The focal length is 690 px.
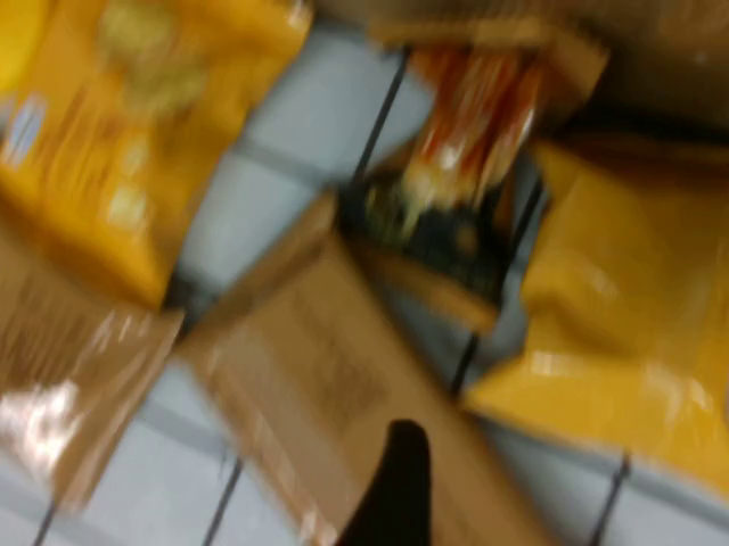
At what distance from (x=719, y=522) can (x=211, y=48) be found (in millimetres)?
191

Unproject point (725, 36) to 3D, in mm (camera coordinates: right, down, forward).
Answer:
(68, -47, 131)

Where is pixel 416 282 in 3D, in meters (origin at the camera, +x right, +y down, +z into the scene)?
(0.015, -0.001, 0.183)

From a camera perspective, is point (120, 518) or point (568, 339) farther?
point (120, 518)

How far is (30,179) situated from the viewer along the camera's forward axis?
199 mm

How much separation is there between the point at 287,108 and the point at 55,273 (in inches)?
3.24

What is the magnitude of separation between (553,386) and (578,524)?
4.5 centimetres

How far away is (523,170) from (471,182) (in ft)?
0.100

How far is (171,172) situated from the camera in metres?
0.189

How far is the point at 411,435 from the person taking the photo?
10.6cm

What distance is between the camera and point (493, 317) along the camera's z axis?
18.0cm

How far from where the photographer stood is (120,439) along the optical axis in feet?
0.684

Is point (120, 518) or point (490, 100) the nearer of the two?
point (490, 100)

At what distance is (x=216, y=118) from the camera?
7.55 inches

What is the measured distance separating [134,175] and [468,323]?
98 millimetres

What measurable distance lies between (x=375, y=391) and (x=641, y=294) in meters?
0.070

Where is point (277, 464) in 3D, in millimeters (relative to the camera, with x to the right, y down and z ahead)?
(-23, 48, 189)

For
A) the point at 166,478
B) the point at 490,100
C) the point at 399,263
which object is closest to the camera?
the point at 490,100

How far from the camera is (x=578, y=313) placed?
0.167 metres

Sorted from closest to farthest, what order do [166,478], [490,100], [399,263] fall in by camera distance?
[490,100]
[399,263]
[166,478]

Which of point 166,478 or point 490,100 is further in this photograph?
point 166,478

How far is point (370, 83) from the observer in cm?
20.2

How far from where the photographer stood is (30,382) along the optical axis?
0.197 meters
